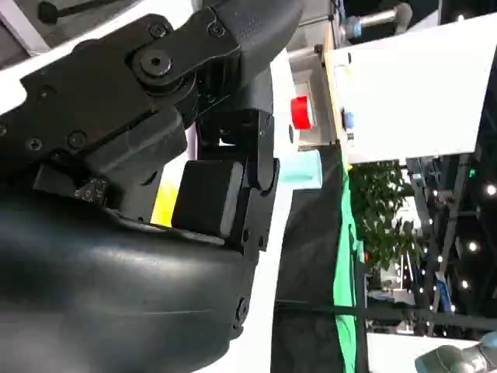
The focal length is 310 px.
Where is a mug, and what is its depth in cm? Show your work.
Location: (302, 167)
Edge pixels: (300, 151), (300, 189)
Apparent span = 189 - 151 = 38 px
Actual span ≈ 7.8 cm
Distance from the camera = focal length · actual span / apparent span = 310 · 7.8 / 38 = 63.6 cm
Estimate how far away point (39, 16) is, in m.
1.026
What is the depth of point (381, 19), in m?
2.053
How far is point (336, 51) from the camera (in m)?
1.998
